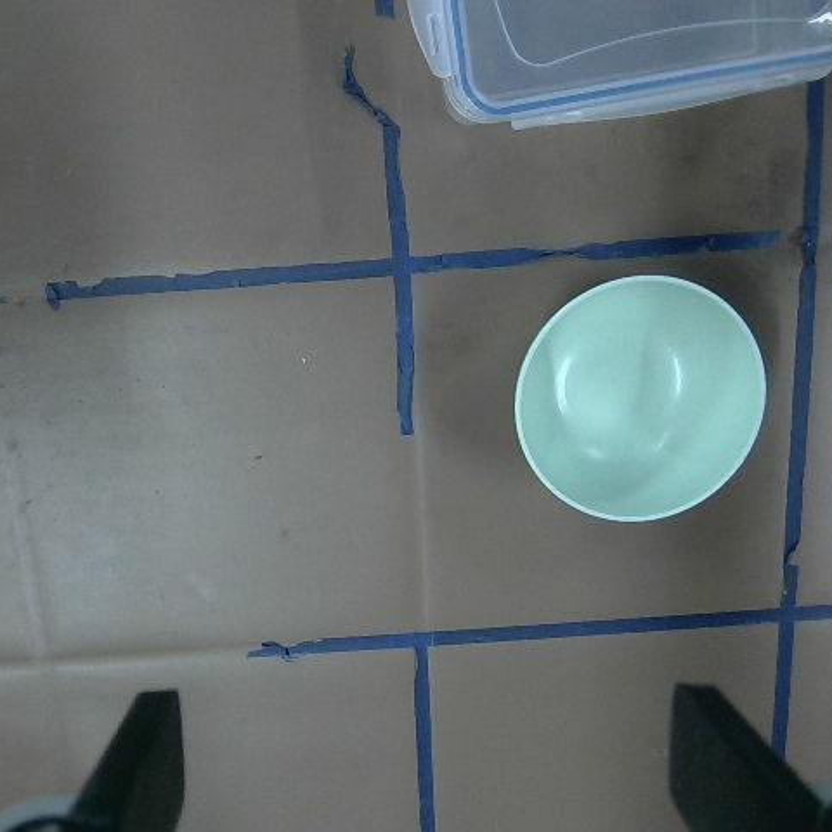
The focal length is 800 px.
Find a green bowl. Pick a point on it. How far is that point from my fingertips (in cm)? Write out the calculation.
Where the fingertips would meet: pixel (423, 711), depth ~ 16.0 cm
Green bowl: pixel (642, 385), depth ~ 48.0 cm
Ahead = object depth - fingertip depth = 48.0 - 16.0 = 32.0 cm
Right of the fingertips ~ 15.3 cm
Down from the fingertips ~ -7.5 cm
Straight-line distance = sqrt(ahead**2 + right**2 + down**2) = sqrt(32.0**2 + 15.3**2 + (-7.5)**2) = 36.3 cm
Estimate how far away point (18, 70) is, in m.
0.44
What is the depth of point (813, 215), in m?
0.46
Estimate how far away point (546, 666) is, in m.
0.53
